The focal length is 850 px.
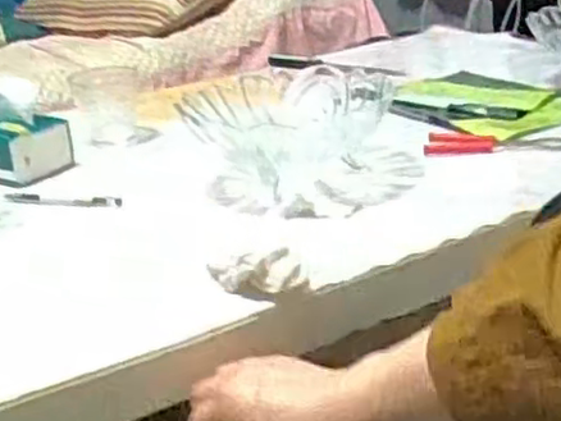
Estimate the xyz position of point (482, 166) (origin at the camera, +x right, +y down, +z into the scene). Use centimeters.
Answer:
(21.2, -4.6, 89.2)

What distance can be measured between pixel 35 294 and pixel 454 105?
56.2cm

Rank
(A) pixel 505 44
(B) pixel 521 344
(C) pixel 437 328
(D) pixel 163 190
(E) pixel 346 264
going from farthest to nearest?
1. (A) pixel 505 44
2. (D) pixel 163 190
3. (E) pixel 346 264
4. (C) pixel 437 328
5. (B) pixel 521 344

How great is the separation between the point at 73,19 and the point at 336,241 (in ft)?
5.100

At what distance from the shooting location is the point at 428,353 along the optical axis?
0.482 meters

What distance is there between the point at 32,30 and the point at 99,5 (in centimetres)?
21.9

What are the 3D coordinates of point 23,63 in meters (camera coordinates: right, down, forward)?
(-0.567, -0.325, 1.878)

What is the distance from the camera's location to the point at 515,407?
0.432 metres

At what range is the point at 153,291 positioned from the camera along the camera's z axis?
2.871ft

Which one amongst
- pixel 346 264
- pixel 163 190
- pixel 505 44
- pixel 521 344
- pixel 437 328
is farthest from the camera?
pixel 505 44

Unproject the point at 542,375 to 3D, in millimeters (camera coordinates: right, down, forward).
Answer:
(125, 79, 412)

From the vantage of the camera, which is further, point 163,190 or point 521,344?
point 163,190

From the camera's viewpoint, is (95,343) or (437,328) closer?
(437,328)

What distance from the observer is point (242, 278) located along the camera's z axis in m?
0.655

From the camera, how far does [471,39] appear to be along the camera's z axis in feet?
4.820

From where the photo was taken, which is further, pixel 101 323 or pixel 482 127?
pixel 482 127

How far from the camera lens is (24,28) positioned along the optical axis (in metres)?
2.236

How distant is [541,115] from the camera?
101.4cm

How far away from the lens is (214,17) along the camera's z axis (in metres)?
1.875

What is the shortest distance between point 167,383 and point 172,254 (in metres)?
0.293

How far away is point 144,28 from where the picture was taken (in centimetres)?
192.2

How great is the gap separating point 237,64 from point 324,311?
50.18 inches

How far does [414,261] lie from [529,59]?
32.46 inches
